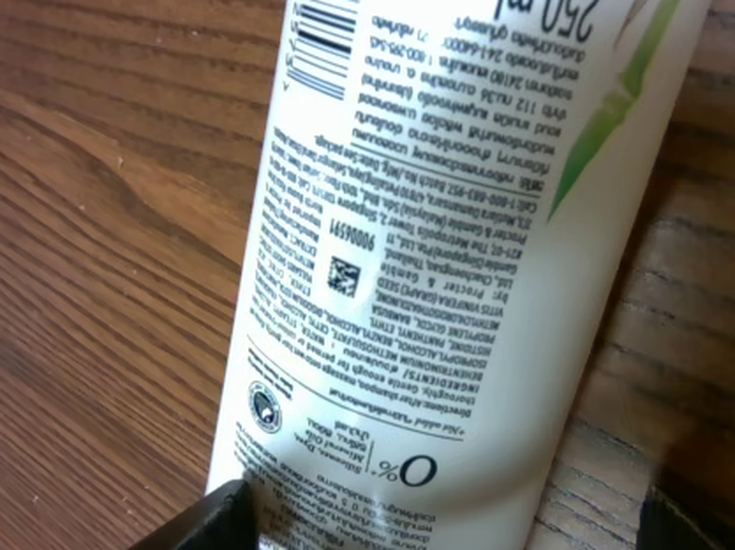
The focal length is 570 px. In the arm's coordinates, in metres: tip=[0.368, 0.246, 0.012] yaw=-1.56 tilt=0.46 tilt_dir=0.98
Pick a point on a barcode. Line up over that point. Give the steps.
Barcode: pixel (326, 29)
Spot straight below the gripper: (443, 512)
Gap right in the image ≈ -0.004 m
Gap up in the image ≈ 0.069 m
Image right, in the arm's axes = (cos(yaw), sin(yaw)) = (cos(-1.56), sin(-1.56)) = (0.011, -1.000)
Image up, in the arm's axes = (-sin(yaw), cos(yaw)) = (1.000, 0.011)
Move = gap right · image right + gap up · image up = -0.004 · (0.011, -1.000) + 0.069 · (1.000, 0.011) = (0.069, 0.005) m
Target = tip + move = (0.368, 0.246) + (0.069, 0.005) = (0.437, 0.251) m
Length of the move = √(0.069² + 0.005²) = 0.069 m
Already lined up (within 0.02 m)? 0.069 ≥ 0.02, so no
